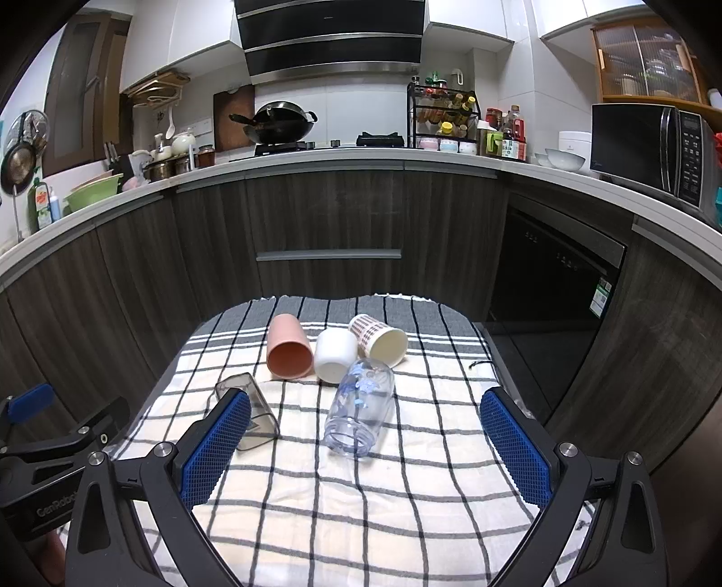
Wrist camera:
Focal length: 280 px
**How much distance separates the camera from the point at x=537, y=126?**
Roughly 799 millimetres

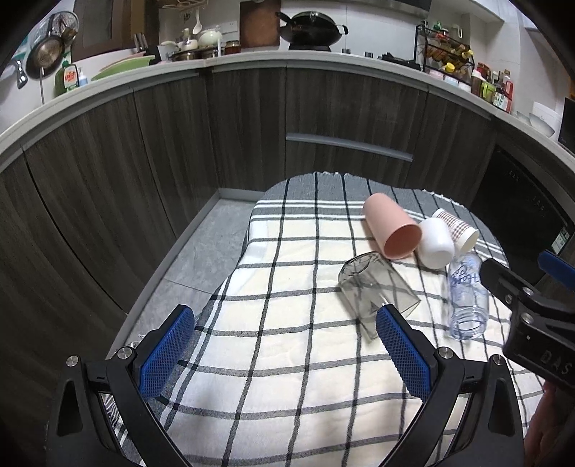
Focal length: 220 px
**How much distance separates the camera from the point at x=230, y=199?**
Roughly 1286 millimetres

